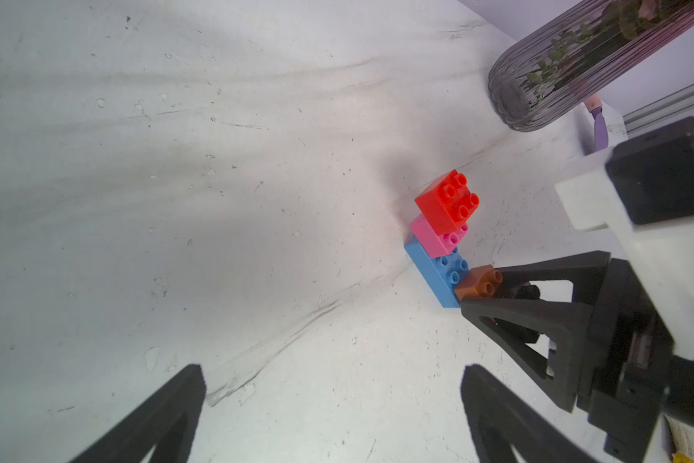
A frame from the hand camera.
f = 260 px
Measured from the fingertips, the blue brick seen at (442, 270) is 6.0 inches away.
Measured from the fingertips, the orange-brown brick seen at (482, 282) is 6.3 inches away.
Measured from the fingertips, the pink brick seen at (437, 244) is 5.3 inches away.
